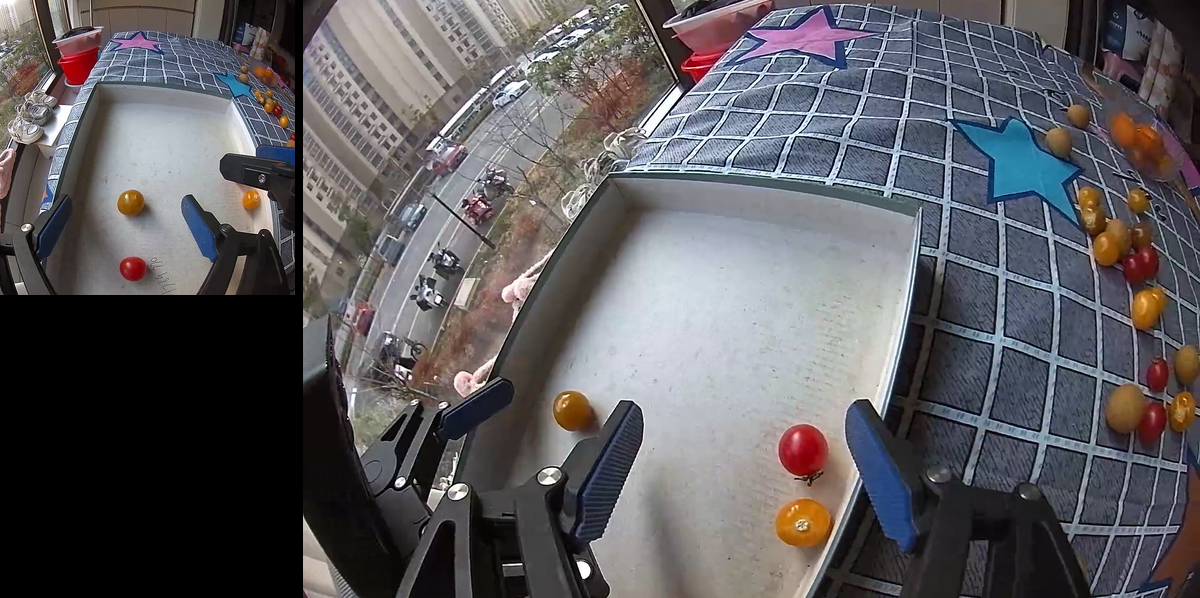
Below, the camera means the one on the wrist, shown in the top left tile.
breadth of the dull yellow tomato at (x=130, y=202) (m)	0.023
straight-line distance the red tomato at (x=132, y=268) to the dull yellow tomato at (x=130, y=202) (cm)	5.5
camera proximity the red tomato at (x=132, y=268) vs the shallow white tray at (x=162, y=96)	red tomato
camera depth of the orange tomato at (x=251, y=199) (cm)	11.5
